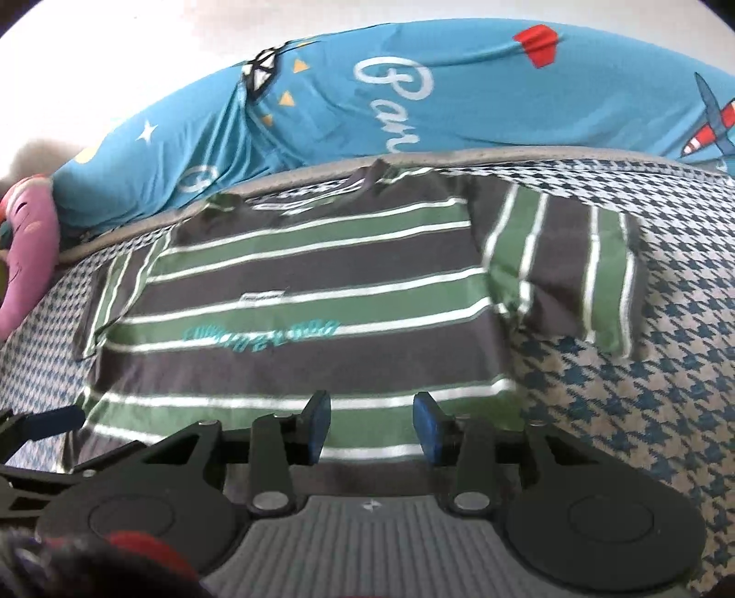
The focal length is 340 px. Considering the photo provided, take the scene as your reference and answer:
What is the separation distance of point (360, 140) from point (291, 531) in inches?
15.65

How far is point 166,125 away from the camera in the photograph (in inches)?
14.52

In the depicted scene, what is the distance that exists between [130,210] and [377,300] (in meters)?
0.483

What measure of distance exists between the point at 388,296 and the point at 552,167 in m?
0.252

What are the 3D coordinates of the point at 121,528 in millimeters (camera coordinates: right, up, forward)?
(-43, -36, 39)

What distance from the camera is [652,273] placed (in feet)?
0.674

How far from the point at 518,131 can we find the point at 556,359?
0.284 metres

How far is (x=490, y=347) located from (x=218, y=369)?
0.618 ft

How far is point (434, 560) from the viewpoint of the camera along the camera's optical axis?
0.042 metres

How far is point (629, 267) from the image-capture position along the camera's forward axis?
0.611 ft

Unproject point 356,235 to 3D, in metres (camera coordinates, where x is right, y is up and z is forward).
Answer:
(-0.014, 0.071, 0.285)

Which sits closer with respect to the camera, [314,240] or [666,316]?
[666,316]

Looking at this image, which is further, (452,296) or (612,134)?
(612,134)

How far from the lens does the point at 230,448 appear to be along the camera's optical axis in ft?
0.269

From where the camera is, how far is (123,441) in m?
0.209

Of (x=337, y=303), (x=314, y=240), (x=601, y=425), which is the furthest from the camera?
(x=314, y=240)

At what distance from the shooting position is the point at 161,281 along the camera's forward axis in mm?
311

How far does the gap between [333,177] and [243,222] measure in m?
0.117

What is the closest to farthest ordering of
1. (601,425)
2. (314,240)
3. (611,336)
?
(601,425) → (611,336) → (314,240)

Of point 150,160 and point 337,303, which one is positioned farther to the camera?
point 150,160

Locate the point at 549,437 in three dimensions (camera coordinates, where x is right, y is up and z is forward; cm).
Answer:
(4.5, -3.0, 7.7)

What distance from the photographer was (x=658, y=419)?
144 millimetres

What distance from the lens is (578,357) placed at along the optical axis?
0.603ft
